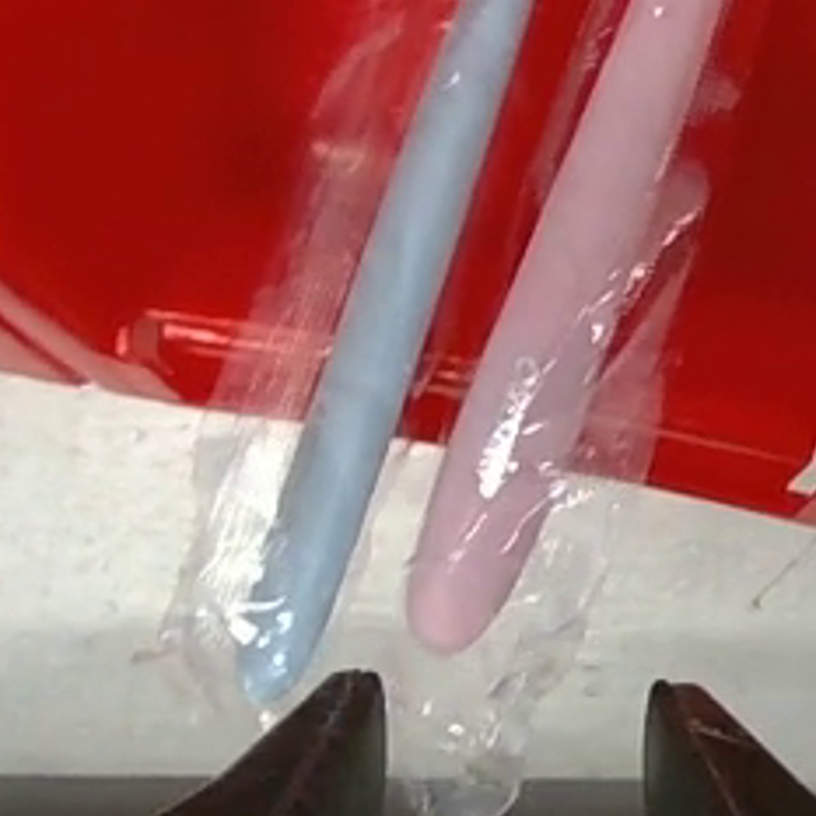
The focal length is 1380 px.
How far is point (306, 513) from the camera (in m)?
0.170
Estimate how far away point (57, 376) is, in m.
0.196
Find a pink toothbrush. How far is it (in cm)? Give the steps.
Position in the image: (537, 372)
Edges: (575, 140), (663, 175)
Apparent size = √((663 − 575)² + (175 − 140)²) = 95 px
Actual size ≈ 1.1 cm
Depth = focal length × actual size / apparent size = 1380 × 1.1 / 95 = 16.0 cm
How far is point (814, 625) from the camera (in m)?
0.241
